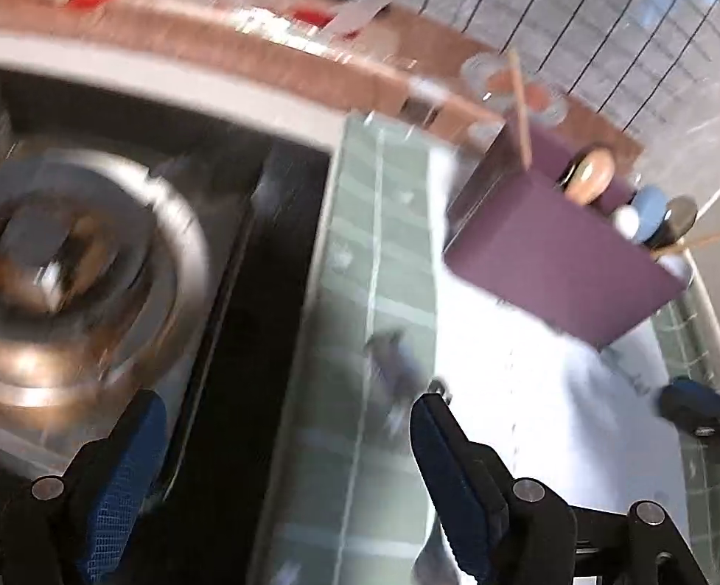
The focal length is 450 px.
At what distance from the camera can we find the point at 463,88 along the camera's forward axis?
38.3cm

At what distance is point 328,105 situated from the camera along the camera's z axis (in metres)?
0.392

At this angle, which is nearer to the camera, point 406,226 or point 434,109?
point 406,226

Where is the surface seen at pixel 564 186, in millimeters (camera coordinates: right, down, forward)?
(155, -76, 308)

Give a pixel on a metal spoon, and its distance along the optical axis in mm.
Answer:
(436, 569), 202 mm

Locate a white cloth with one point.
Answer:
(506, 444)

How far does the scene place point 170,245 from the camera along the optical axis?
24.0 centimetres

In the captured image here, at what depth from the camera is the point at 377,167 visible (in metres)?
0.364

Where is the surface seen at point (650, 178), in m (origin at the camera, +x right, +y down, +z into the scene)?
(0.341, -0.124, 0.434)

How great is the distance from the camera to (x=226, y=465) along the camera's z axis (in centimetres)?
18.9

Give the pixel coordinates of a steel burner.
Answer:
(42, 282)

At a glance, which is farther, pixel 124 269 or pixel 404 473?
pixel 404 473

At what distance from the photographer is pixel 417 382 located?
0.863 feet

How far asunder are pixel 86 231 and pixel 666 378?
0.515 meters

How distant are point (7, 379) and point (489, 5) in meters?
0.425

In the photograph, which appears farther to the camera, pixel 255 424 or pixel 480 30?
pixel 480 30

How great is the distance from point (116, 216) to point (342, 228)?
149 mm

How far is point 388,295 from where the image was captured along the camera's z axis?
28.8 cm

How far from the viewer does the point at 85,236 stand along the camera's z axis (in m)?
0.207

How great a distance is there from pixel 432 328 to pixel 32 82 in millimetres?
370

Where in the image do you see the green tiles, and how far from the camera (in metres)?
[359,518], 0.203 metres

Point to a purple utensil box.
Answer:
(558,253)
